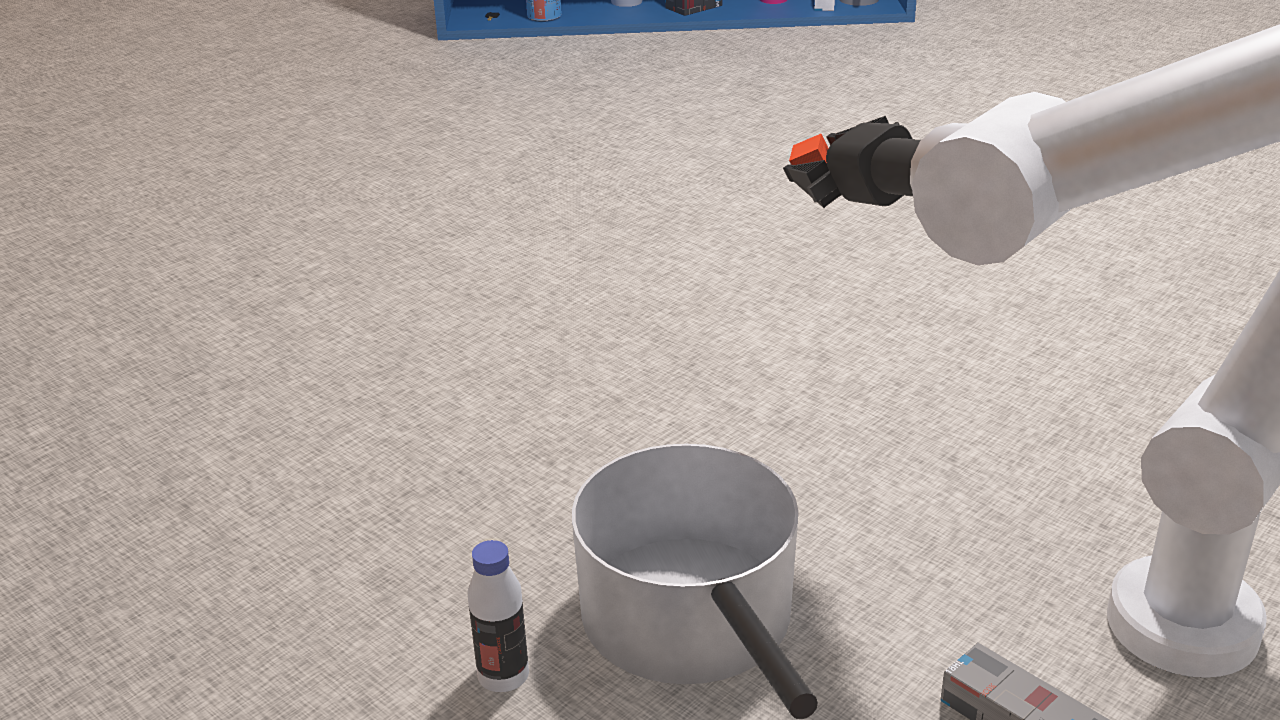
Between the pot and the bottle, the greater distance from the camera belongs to the pot.
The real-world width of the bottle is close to 0.04 m.
